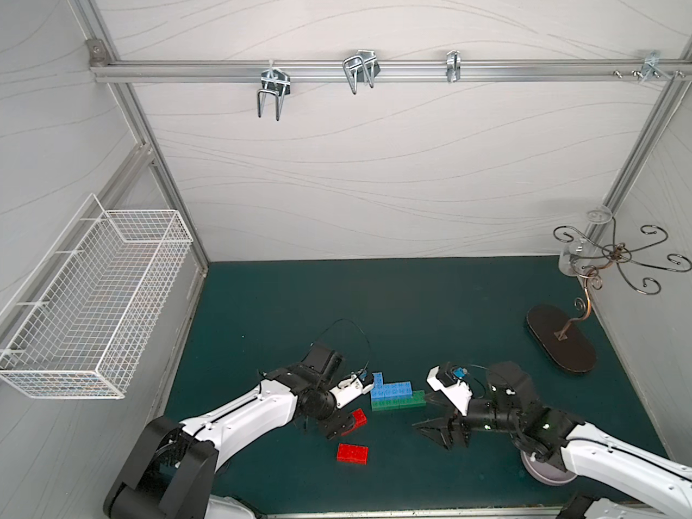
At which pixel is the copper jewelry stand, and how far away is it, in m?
(572, 341), 1.035 m
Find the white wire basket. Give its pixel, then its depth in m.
(81, 325), 0.696 m
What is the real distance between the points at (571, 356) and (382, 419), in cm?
50.3
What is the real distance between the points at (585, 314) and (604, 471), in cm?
47.2
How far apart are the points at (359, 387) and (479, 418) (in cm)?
24.4
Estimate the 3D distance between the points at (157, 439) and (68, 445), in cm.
41.7
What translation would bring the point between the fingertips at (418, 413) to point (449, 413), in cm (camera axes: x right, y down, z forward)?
4.7, -2.0, -7.4
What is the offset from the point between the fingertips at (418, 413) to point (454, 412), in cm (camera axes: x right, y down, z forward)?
5.6, -2.3, -7.6
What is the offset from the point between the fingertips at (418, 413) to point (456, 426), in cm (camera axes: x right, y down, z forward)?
5.7, -0.2, -8.9
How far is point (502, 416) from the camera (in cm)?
67.4
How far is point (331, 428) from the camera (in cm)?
77.8
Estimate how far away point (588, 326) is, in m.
1.066
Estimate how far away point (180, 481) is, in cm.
43.1
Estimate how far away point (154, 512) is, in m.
0.431
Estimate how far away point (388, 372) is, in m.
0.951
